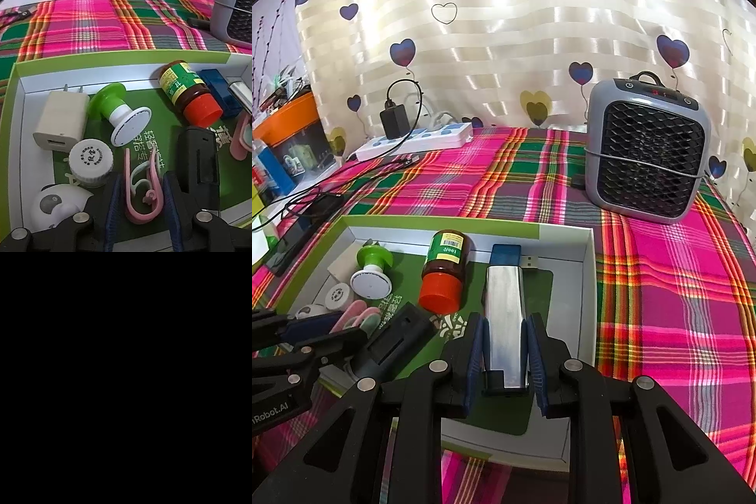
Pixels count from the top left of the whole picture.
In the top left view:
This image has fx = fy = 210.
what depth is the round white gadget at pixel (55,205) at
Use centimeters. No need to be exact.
About 10 cm
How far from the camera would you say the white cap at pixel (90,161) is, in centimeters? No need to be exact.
About 12 cm
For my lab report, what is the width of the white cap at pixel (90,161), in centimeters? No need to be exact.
About 3 cm
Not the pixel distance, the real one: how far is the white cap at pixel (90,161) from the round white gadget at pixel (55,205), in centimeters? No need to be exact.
About 3 cm
